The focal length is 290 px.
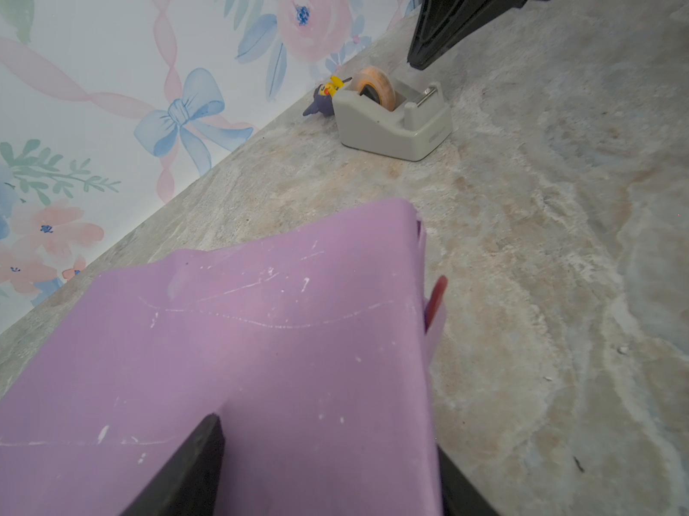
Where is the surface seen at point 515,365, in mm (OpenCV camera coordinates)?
(84, 51, 155)

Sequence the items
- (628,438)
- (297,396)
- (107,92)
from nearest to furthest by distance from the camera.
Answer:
(297,396) < (628,438) < (107,92)

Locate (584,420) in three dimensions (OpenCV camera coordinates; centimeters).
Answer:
(10.1, 6.5, 13.5)

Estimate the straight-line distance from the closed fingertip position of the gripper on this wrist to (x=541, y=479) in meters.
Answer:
0.102

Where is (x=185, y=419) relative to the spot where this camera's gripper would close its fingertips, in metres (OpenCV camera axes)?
(-0.048, 0.003, 0.008)

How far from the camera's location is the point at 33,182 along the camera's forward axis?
0.338m

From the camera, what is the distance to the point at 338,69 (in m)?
0.539

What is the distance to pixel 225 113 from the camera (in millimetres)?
460

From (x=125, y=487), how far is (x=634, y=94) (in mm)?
384

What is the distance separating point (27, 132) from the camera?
0.321 m

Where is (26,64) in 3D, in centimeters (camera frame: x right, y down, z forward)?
(-37.3, -21.3, 30.4)

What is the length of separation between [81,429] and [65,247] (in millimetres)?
417

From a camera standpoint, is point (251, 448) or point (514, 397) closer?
point (251, 448)

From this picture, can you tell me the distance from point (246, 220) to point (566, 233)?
280 mm

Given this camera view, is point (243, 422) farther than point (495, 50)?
No

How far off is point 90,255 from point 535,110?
22.86 inches

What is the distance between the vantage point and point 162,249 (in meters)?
0.339

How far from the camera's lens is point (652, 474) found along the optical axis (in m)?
0.120

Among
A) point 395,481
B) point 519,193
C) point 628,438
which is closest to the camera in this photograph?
point 395,481

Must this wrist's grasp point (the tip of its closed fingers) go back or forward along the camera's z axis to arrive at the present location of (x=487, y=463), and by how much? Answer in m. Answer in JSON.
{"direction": "forward", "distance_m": 0.041}

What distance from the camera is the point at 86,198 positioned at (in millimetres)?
379

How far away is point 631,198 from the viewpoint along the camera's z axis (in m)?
0.195

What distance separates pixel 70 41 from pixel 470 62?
483mm

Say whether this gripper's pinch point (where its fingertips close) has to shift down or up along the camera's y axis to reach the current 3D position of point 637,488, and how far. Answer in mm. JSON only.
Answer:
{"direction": "down", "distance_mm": 27}

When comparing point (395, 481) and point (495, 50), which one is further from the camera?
point (495, 50)

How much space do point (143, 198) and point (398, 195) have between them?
39.9 centimetres

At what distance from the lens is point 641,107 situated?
239 millimetres
